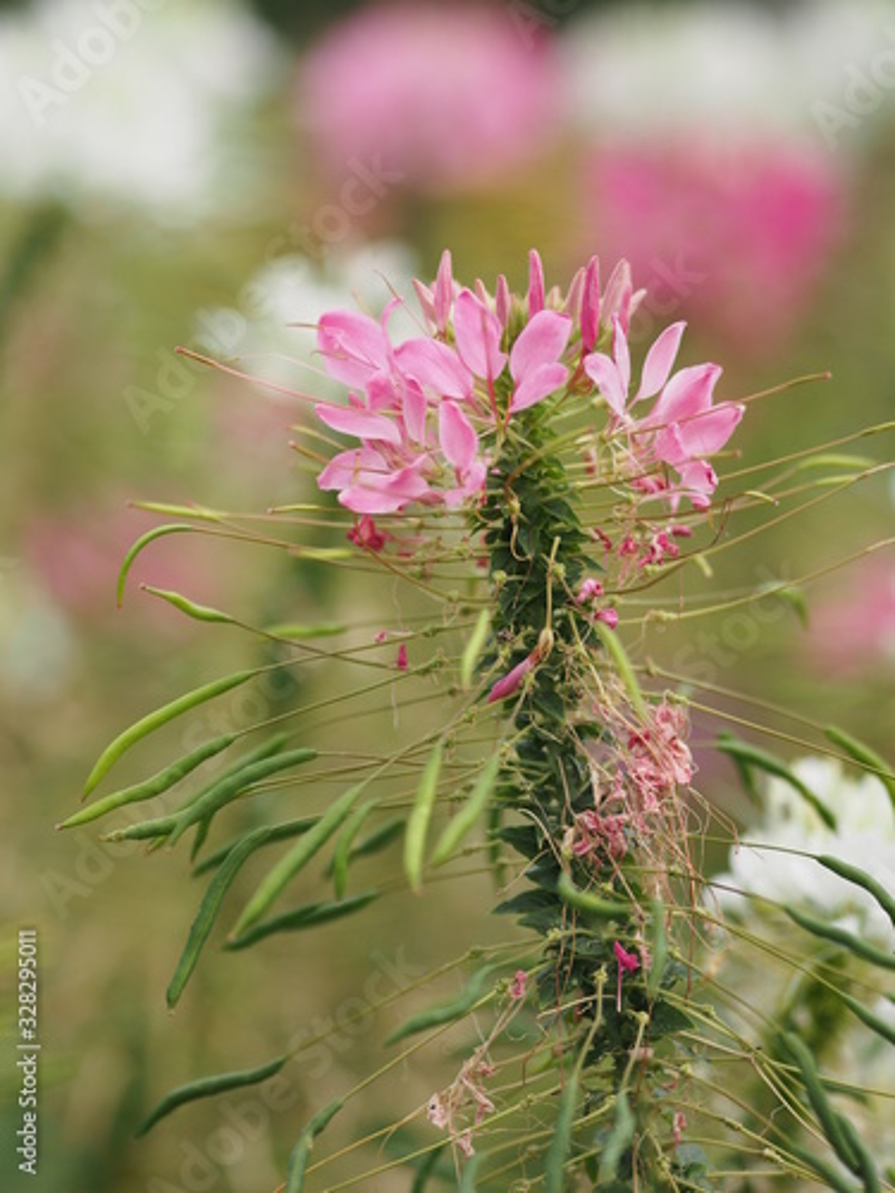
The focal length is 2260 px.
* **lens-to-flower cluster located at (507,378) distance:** 53.4cm
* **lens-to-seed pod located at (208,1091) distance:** 52.5cm
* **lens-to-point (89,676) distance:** 104.5cm
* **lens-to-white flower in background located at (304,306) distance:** 89.1cm
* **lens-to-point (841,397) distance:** 123.0cm
